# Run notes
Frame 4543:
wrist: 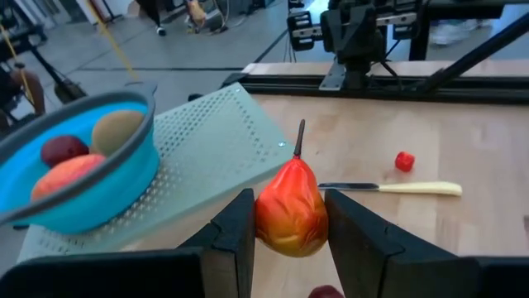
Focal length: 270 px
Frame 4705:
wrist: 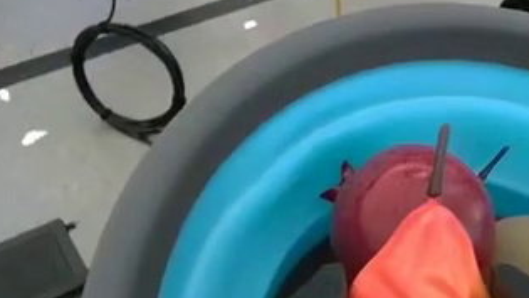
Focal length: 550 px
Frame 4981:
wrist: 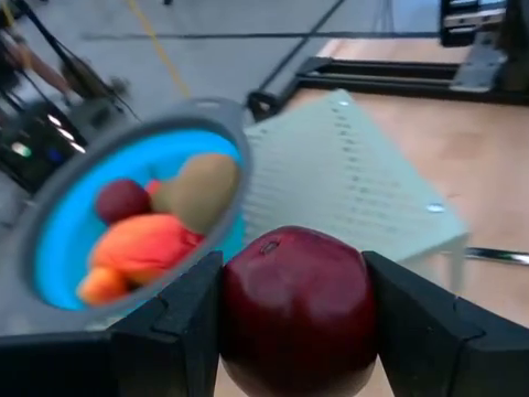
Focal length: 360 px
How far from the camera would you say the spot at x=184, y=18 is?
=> 3978 millimeters from the camera.
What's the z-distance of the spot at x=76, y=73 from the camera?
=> Its depth is about 2952 millimeters.
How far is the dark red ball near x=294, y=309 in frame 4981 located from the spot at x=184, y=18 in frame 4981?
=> Around 4489 millimeters.
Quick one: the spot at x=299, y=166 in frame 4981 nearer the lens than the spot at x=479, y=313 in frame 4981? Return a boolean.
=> false
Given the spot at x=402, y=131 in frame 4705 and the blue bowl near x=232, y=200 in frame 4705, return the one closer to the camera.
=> The blue bowl near x=232, y=200 in frame 4705, I think.
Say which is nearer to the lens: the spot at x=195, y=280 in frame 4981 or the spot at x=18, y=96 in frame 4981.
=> the spot at x=195, y=280 in frame 4981
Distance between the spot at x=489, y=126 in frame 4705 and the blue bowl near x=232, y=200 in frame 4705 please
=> My estimate is 92 millimeters.
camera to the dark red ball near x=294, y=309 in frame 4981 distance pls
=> Its depth is about 81 millimeters.
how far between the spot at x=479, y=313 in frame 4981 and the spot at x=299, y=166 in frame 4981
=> Estimated: 289 millimeters.
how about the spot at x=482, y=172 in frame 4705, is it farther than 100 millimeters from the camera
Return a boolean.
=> true
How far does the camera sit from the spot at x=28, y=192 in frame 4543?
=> About 304 millimeters from the camera.
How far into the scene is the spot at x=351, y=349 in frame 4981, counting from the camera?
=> Looks like 83 millimeters.
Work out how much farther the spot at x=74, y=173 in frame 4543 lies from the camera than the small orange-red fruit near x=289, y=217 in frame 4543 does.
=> About 187 millimeters.
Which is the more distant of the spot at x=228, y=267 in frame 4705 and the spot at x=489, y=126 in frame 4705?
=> The farther one is the spot at x=489, y=126 in frame 4705.
